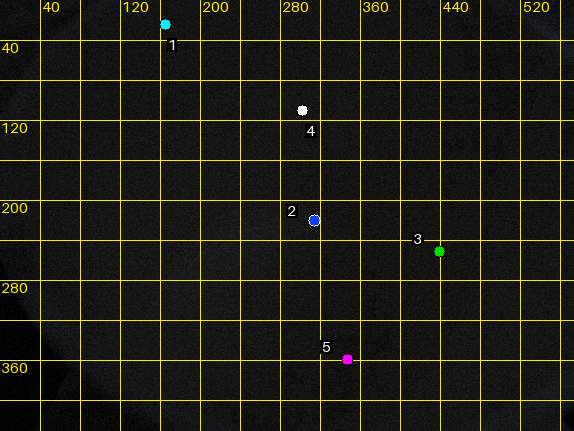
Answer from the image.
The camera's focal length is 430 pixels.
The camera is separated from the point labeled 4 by 11.3 centimetres.
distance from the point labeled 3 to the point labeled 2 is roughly 4.4 centimetres
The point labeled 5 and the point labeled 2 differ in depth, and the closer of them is the point labeled 5.
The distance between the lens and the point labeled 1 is 8.7 centimetres.
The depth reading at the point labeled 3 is 10.6 centimetres.
